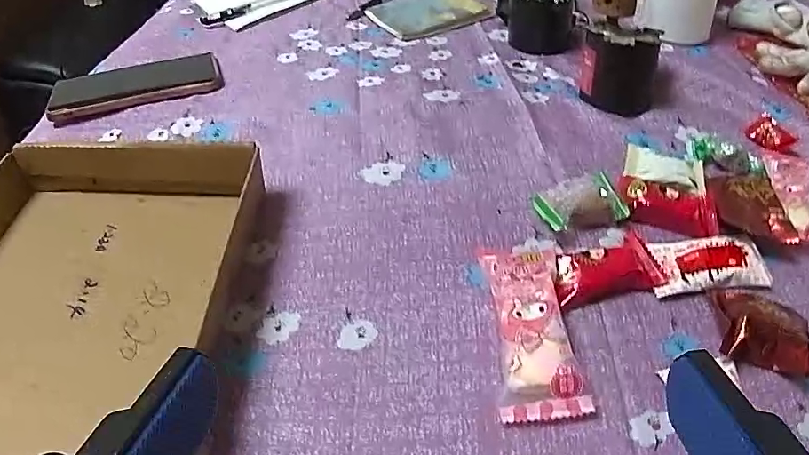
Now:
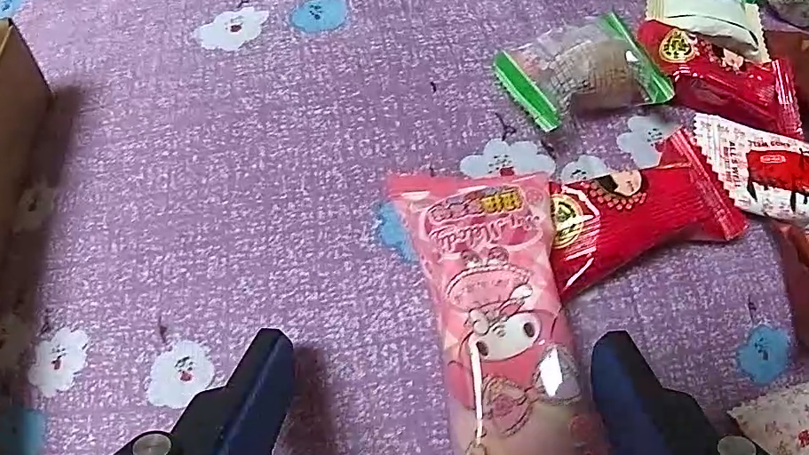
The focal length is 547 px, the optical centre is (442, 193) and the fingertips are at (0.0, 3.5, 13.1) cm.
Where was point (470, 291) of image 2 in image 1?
[514, 291]
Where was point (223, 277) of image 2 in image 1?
[384, 292]
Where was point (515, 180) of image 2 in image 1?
[538, 250]
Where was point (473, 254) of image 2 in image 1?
[517, 278]
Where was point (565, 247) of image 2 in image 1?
[562, 283]
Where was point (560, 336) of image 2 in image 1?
[557, 313]
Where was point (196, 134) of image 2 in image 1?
[366, 225]
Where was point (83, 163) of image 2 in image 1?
[293, 233]
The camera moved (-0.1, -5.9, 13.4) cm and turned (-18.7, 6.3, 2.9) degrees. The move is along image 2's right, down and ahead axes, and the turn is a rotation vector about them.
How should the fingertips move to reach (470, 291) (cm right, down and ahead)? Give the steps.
Same point in image 1: (514, 291)
Lens distortion: small
Corrected for the turn = (514, 291) rotated by (18.7, -6.3, -2.9) degrees = (453, 108)
Parallax in y = 108 - 291 = -183 px
Pixels from centre = 108 - 193 = -85 px
Depth = (focal length · move down - pixels from centre · move ahead) / parallax = (547 · (-5.9) - (-85) · 13.4) / (-183) = (-3227.3 - (-1139)) / (-183) = -2088.3 / (-183) = 11.4 cm
Right of the camera = (x - centre x) · depth / focal length = (470 - 442) · 11.4 / 547 = 0.6 cm
Down from the camera = (y - centre y) · depth / focal length = (291 - 193) · 11.4 / 547 = 2.0 cm
Offset = (right, down, depth) - fingertips = (0.6, 2.0, 11.4) - (0.0, 3.5, 13.1) = (0.6, -1.5, -1.7) cm
Is that point where the fingertips would close? maybe
